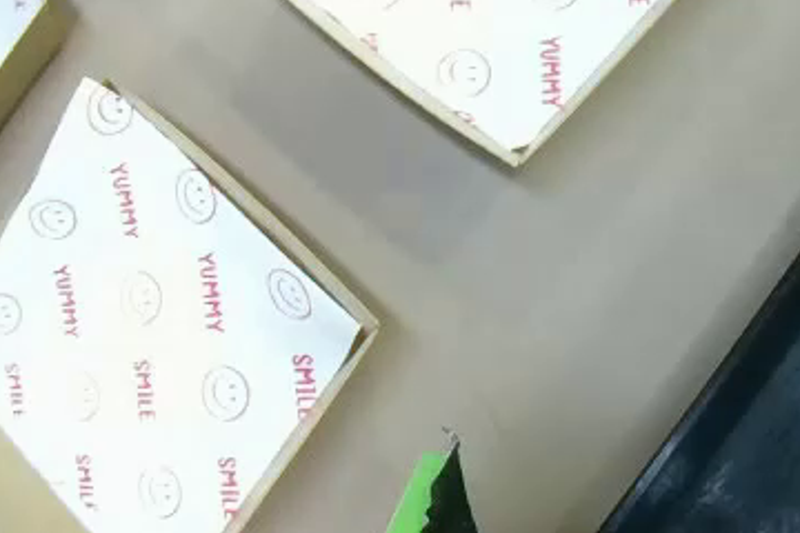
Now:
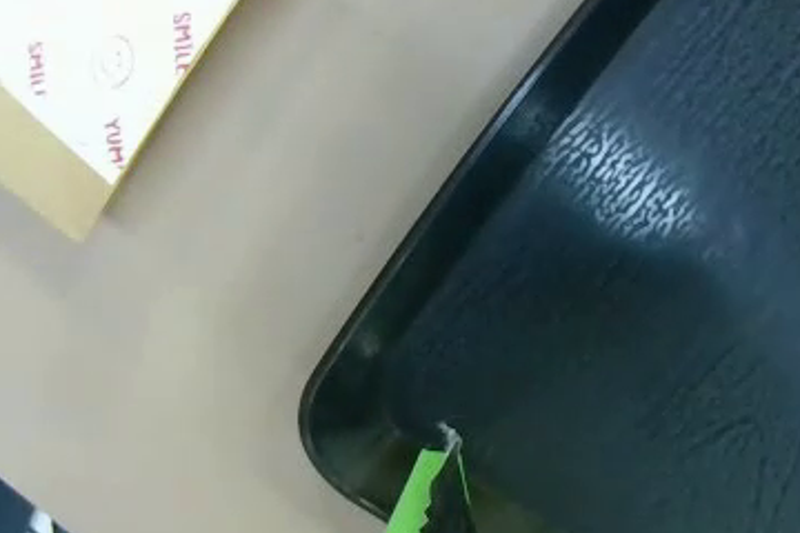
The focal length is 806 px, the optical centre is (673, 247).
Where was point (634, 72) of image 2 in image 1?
out of view
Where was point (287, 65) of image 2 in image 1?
[334, 523]
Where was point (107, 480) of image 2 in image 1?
out of view
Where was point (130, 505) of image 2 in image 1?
out of view
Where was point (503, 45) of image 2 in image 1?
[551, 515]
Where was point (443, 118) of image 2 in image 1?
out of view
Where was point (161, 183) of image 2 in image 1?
out of view
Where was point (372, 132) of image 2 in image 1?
out of view
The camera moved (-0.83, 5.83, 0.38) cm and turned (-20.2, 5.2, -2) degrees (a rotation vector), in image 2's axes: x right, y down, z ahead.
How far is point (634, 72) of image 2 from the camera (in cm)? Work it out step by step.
In image 1: out of view, so can't triangulate
Depth by eye: about 25.0 cm
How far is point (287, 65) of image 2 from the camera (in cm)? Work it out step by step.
In image 1: (334, 523)
Lens distortion: too large to triangulate
Depth by eye: about 23.1 cm
